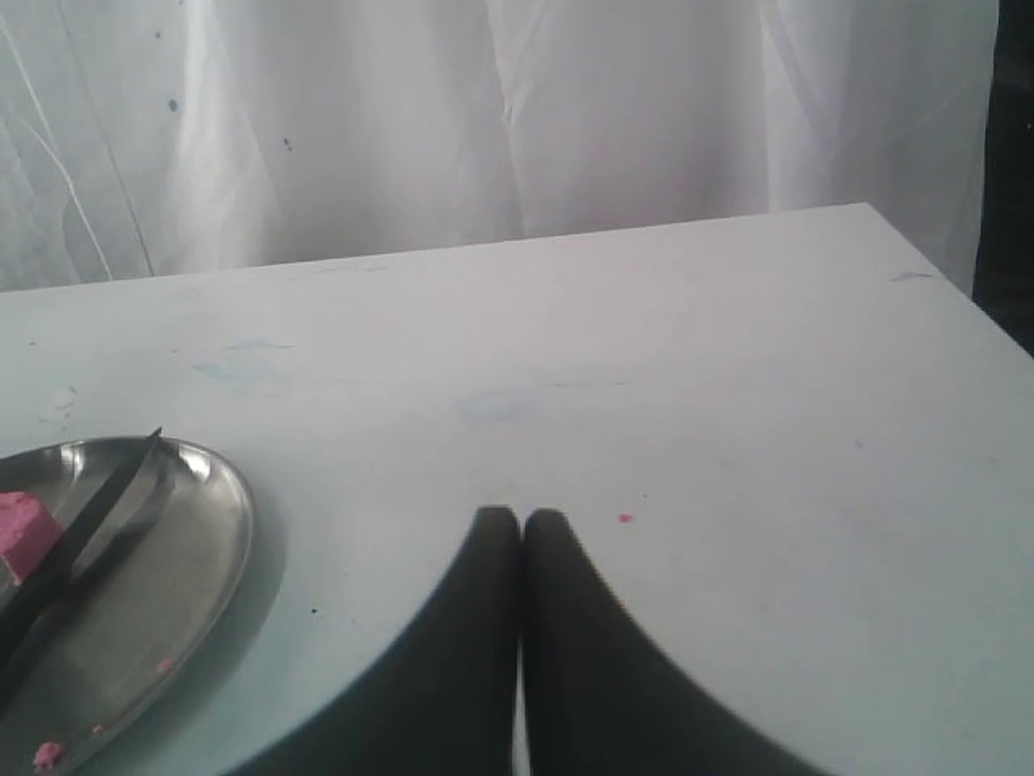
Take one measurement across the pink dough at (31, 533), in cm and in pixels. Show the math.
True size ≈ 3.9 cm
Opposite edges: (31, 495), (31, 571)
Size in pixels = 571 - 495 = 76 px
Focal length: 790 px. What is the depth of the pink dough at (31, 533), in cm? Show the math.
Depth = focal length * true size / size in pixels = 790 * 3.9 / 76 = 40.5 cm
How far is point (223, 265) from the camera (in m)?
0.79
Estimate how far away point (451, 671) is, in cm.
7.4
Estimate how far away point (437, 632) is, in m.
0.08
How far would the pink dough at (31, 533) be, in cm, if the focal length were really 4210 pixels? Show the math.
Depth = focal length * true size / size in pixels = 4210 * 3.9 / 76 = 216.0 cm
